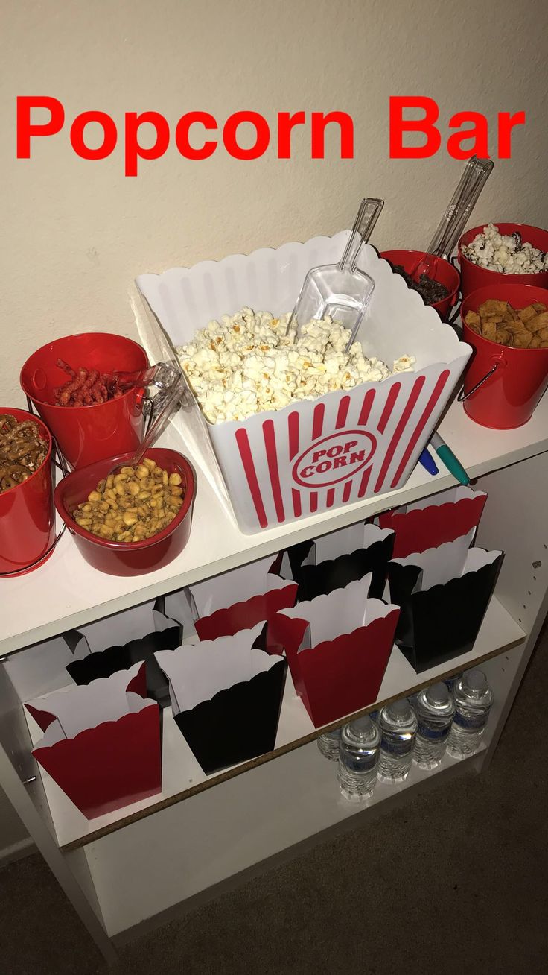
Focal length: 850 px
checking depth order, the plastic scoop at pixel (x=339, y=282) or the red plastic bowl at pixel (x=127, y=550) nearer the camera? red plastic bowl
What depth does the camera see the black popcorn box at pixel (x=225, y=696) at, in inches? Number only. 33.1
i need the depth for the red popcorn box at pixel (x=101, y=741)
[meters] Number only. 0.810
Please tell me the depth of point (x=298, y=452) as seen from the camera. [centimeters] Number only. 67.1
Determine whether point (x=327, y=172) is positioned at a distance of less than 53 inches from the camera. yes
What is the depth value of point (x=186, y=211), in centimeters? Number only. 78.4
